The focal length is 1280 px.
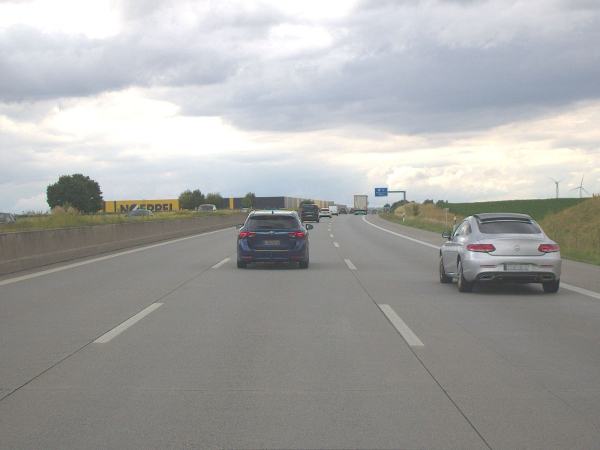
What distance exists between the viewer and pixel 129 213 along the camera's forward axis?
49.0 meters

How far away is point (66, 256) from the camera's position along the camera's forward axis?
34460mm

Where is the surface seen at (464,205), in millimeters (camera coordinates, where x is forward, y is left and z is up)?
(74620, -9562, 1110)

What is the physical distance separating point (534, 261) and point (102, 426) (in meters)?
12.9

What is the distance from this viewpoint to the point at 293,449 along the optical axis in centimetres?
812

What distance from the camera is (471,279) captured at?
77.7 ft

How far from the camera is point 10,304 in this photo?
774 inches

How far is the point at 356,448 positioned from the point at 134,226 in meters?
40.1

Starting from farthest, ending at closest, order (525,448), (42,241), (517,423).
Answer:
(42,241) > (517,423) > (525,448)

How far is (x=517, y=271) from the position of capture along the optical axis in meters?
20.9

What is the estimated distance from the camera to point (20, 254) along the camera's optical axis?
29560 mm

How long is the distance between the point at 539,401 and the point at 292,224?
63.8 ft

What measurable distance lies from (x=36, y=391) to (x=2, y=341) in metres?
4.18

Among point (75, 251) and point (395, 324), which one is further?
point (75, 251)

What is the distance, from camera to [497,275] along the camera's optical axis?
21.0 metres

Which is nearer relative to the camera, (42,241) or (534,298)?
(534,298)

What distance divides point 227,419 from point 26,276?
18.9m

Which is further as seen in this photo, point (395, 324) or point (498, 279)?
point (498, 279)

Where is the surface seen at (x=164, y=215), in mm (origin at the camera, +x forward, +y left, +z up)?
(60779, 6384, 465)

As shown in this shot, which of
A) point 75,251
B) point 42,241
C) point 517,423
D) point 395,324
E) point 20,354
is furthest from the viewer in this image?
point 75,251

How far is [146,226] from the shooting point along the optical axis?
5111 centimetres

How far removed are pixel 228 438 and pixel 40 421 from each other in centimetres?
149

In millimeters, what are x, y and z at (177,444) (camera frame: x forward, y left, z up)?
(8297, 787, -1409)
